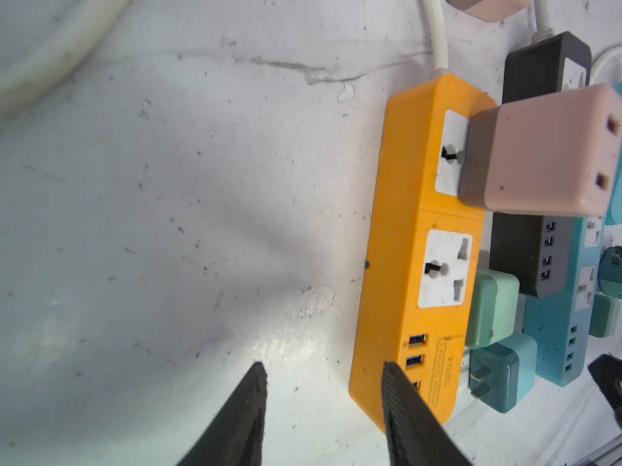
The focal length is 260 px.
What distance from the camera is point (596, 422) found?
36.1cm

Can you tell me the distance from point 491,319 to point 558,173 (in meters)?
0.097

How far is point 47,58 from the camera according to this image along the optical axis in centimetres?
7.7

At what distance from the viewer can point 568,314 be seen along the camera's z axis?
196 millimetres

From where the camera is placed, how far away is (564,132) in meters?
0.084

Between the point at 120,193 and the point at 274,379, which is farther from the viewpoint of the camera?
the point at 274,379

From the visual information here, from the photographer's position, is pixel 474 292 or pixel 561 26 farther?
pixel 561 26

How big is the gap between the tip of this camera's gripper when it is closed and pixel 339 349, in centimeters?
4.5

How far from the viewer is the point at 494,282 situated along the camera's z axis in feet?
0.489

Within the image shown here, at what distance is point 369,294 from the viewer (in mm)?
134

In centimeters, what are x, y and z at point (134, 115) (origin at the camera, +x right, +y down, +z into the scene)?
(-5.8, -3.6, 9.1)

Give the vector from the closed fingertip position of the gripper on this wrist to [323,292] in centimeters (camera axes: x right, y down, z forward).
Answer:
(0.1, -2.2, 3.5)

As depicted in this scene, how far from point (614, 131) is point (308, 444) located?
17.9 cm

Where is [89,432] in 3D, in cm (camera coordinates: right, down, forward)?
(-7.5, 6.4, 9.6)

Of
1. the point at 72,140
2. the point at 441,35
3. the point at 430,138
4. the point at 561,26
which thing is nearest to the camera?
the point at 72,140

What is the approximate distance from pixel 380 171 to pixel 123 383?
134 mm

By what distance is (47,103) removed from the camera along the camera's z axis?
0.082 meters

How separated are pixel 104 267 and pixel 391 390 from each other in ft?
0.334

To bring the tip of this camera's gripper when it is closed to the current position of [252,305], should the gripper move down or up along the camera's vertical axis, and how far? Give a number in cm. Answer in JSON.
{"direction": "up", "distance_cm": 2.1}

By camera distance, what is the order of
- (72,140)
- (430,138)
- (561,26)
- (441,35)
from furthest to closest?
(561,26), (441,35), (430,138), (72,140)

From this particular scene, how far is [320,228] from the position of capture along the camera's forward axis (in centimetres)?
12.5

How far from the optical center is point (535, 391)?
0.827ft

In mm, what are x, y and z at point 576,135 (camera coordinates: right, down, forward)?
(89, -30, 81)

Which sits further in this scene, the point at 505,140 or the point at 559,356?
the point at 559,356

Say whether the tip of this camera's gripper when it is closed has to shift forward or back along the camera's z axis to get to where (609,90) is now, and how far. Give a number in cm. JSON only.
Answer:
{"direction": "back", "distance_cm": 1.8}

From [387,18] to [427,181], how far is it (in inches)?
3.23

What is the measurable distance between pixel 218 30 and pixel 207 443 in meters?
0.121
